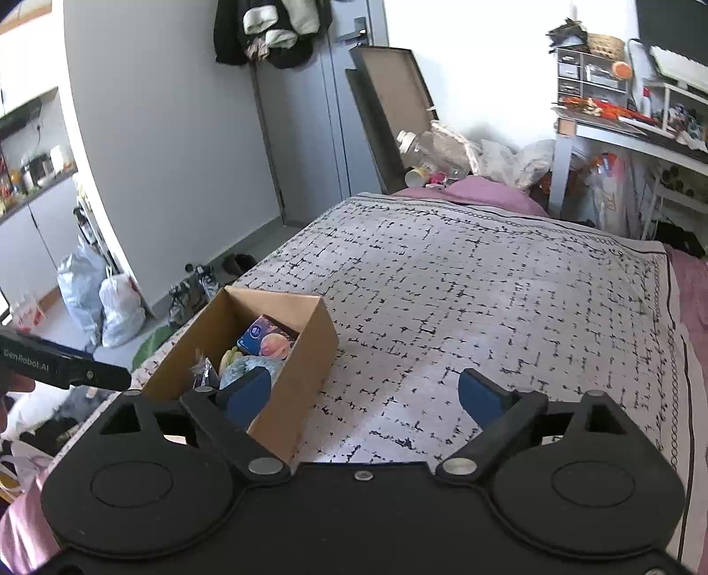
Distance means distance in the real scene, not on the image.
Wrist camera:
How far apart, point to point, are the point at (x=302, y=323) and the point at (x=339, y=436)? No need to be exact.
Close to 14 cm.

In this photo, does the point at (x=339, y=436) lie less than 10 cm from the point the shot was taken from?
Nope.

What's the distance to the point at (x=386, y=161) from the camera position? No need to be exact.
88 cm from the camera.

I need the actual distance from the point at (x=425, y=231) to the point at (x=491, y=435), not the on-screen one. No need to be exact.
Close to 59 cm.

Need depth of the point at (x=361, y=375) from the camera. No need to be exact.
It's about 39 cm away.

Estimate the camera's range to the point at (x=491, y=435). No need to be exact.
Roughly 7 cm.

